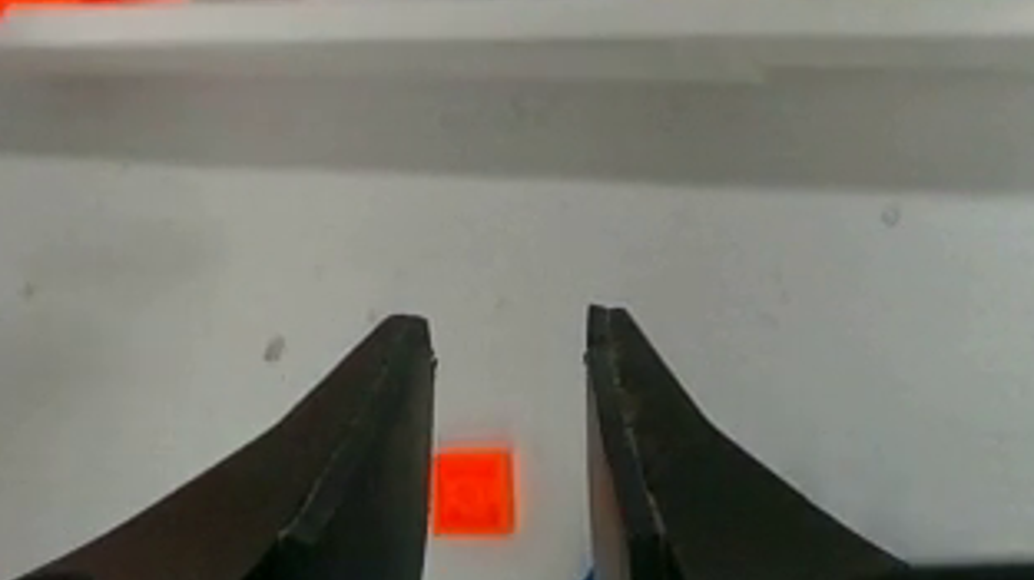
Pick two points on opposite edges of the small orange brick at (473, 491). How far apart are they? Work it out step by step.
Real span ~ 1.6 cm
Opposite edges: (473, 449), (473, 535)
Span in the image = 535 - 449 = 86 px
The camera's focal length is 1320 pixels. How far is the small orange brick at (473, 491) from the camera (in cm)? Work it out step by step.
Distance = focal length * real span / span in the image = 1320 * 1.6 / 86 = 24.6 cm
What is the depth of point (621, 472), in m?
0.099
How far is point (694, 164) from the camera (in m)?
0.243
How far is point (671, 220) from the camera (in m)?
0.244
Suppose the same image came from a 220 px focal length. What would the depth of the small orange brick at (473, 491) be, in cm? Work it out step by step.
Distance = focal length * real span / span in the image = 220 * 1.6 / 86 = 4.1 cm
